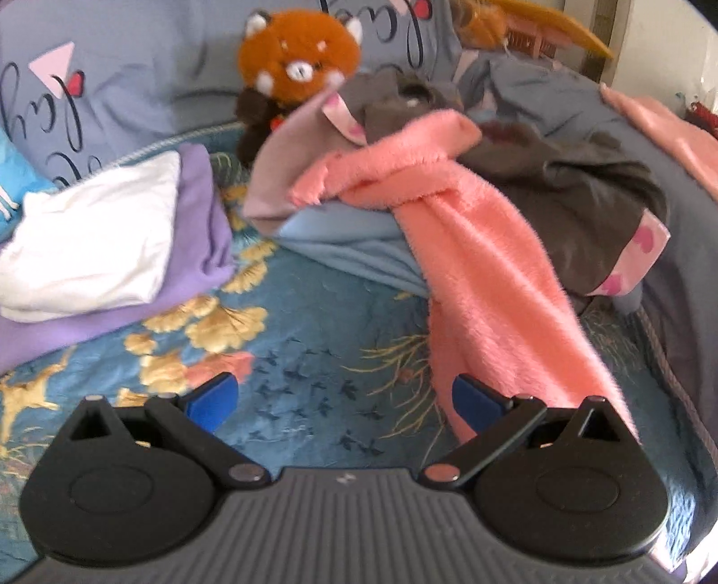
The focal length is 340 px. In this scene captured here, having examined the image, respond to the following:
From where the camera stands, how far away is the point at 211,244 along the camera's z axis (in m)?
0.295

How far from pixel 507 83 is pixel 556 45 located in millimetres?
293

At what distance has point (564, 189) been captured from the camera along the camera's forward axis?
23.1 cm

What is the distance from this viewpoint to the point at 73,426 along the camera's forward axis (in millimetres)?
62

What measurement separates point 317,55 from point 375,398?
1.175ft

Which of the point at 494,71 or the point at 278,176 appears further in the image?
the point at 494,71

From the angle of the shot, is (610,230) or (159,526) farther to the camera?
(610,230)

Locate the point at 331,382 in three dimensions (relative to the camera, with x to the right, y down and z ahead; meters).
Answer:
(-0.009, 0.064, 0.234)

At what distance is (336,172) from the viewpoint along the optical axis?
0.287 m

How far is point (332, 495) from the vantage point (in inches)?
2.08

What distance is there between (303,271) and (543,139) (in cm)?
25.3

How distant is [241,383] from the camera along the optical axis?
0.751 ft

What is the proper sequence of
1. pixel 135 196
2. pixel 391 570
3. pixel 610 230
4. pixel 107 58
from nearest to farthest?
pixel 391 570
pixel 610 230
pixel 135 196
pixel 107 58

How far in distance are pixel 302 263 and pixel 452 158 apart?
0.174m

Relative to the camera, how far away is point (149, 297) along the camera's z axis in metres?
0.243

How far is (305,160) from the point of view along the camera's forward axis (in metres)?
0.357

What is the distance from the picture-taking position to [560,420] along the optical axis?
0.254 ft

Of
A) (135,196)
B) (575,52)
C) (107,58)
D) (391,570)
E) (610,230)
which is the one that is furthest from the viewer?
(575,52)

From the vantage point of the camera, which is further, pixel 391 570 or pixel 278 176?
pixel 278 176

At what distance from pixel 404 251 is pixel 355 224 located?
52 millimetres

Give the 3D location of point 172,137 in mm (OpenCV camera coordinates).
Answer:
(-277, -251, 445)

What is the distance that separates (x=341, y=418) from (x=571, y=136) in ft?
1.421

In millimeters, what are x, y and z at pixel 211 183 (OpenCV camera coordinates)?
(-150, -123, 341)
